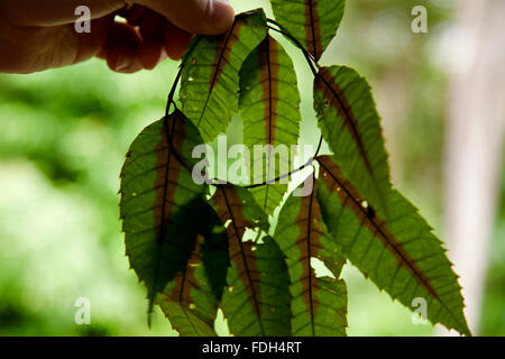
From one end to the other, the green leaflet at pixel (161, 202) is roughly 7.8 cm.
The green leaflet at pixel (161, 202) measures 3.3 cm across.
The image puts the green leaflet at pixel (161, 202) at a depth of 31.4 cm.
